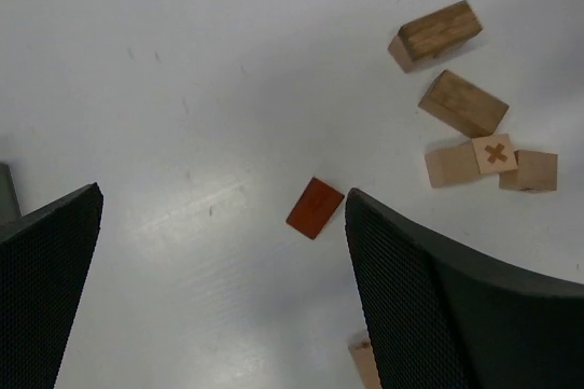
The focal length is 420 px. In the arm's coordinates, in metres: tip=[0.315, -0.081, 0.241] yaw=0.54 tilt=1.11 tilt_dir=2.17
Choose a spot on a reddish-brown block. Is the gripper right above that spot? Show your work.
Reddish-brown block: at (319, 200)
Spot straight below the gripper: (260, 220)
Error right in the picture ≈ 0.050 m
Error up in the picture ≈ 0.015 m
Picture right, in the arm's axes = (cos(yaw), sin(yaw)) = (cos(0.54), sin(0.54)) = (0.858, 0.514)
Picture up, in the arm's axes = (-sin(yaw), cos(yaw)) = (-0.514, 0.858)
Move = error right · picture right + error up · picture up = 0.050 · (0.858, 0.514) + 0.015 · (-0.514, 0.858) = (0.035, 0.039) m
Goal = tip + move = (0.315, -0.081) + (0.035, 0.039) = (0.350, -0.042) m
Distance to move = √(0.035² + 0.039²) = 0.052 m
Lined up (within 0.02 m)? 0.052 ≥ 0.02, so no
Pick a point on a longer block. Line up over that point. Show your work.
Longer block: at (453, 100)
Spot straight below the gripper: (260, 220)
Error right in the picture ≈ 0.162 m
Error up in the picture ≈ 0.097 m
Picture right, in the arm's axes = (cos(yaw), sin(yaw)) = (cos(0.54), sin(0.54)) = (0.858, 0.514)
Picture up, in the arm's axes = (-sin(yaw), cos(yaw)) = (-0.514, 0.858)
Move = error right · picture right + error up · picture up = 0.162 · (0.858, 0.514) + 0.097 · (-0.514, 0.858) = (0.089, 0.166) m
Goal = tip + move = (0.315, -0.081) + (0.089, 0.166) = (0.404, 0.085) m
Distance to move = √(0.089² + 0.166²) = 0.188 m
Lined up already (within 0.02 m)? 0.188 ≥ 0.02, so no
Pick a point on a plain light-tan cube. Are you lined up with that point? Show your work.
Plain light-tan cube: at (534, 176)
Spot straight below the gripper: (260, 220)
Error right in the picture ≈ 0.220 m
Error up in the picture ≈ 0.035 m
Picture right, in the arm's axes = (cos(yaw), sin(yaw)) = (cos(0.54), sin(0.54)) = (0.858, 0.514)
Picture up, in the arm's axes = (-sin(yaw), cos(yaw)) = (-0.514, 0.858)
Move = error right · picture right + error up · picture up = 0.220 · (0.858, 0.514) + 0.035 · (-0.514, 0.858) = (0.171, 0.143) m
Goal = tip + move = (0.315, -0.081) + (0.171, 0.143) = (0.486, 0.062) m
Distance to move = √(0.171² + 0.143²) = 0.223 m
Lined up (within 0.02 m)? 0.223 ≥ 0.02, so no
